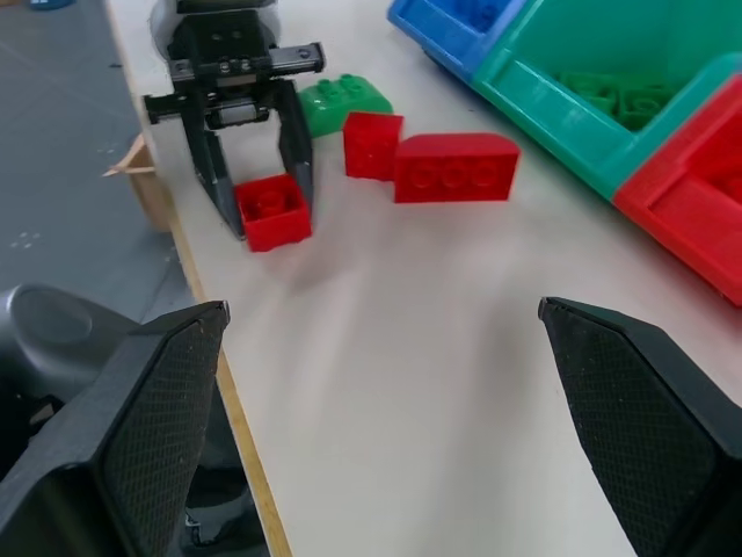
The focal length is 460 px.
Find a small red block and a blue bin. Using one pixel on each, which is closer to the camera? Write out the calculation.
Small red block: pixel (274, 209), depth ≈ 22.0 cm
Blue bin: pixel (457, 31), depth ≈ 28.7 cm
Compare the depths: 22.0 < 28.7
Closer to the camera: small red block
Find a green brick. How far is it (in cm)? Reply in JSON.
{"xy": [328, 101], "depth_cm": 28.4}
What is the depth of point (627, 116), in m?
0.254
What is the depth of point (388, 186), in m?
0.257
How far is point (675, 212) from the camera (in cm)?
19.3
